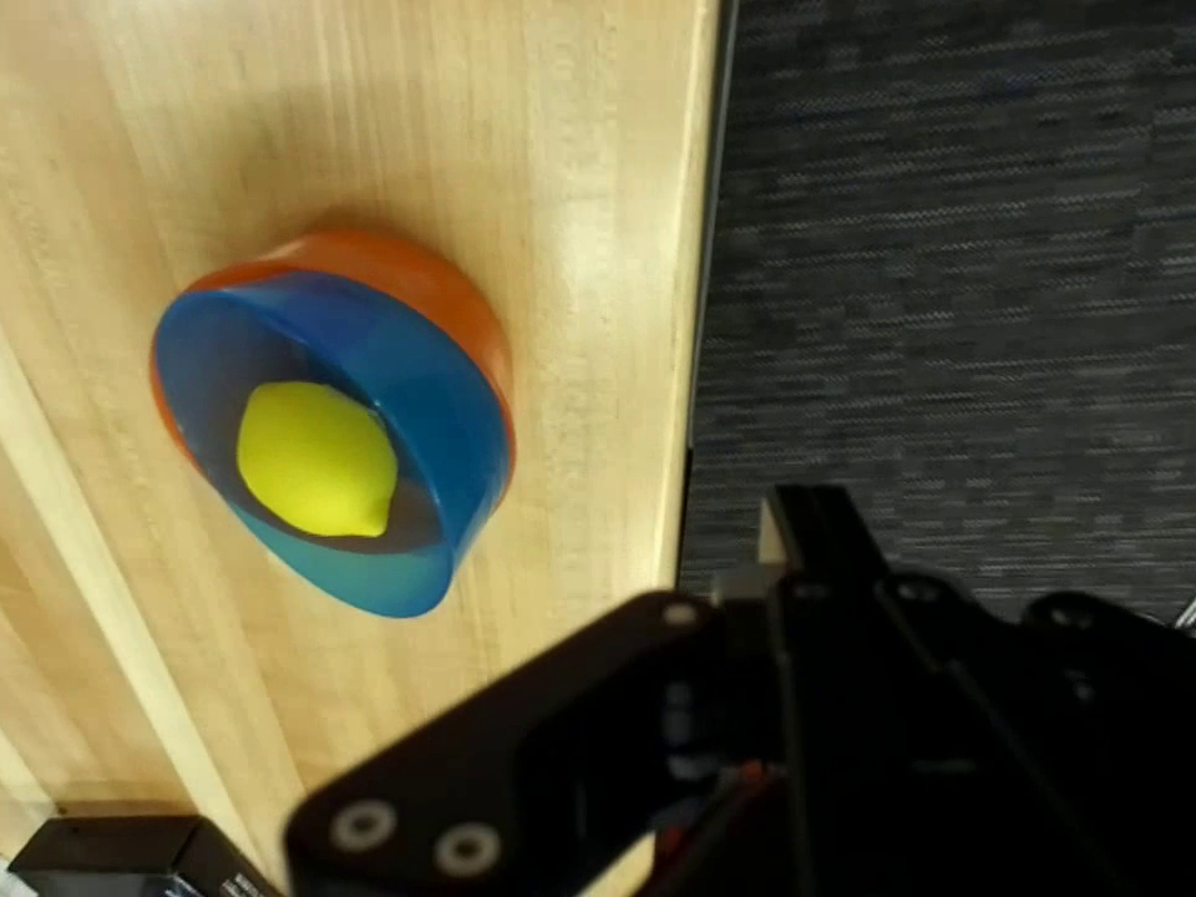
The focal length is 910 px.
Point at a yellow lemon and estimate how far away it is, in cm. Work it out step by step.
Pixel: (315, 457)
Edges: (236, 441), (396, 478)
Size in pixels = √((396 − 236)² + (478 − 441)²) = 164 px
True size ≈ 5.2 cm
Distance from the camera = focal length × true size ÷ size in pixels = 910 × 5.2 ÷ 164 = 28.9 cm
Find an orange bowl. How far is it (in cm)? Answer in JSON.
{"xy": [403, 264], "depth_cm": 27.9}
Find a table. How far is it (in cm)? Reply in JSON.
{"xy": [584, 374], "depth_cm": 32.4}
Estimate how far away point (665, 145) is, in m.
0.269
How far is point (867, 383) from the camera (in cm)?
154.7
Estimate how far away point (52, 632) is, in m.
0.473
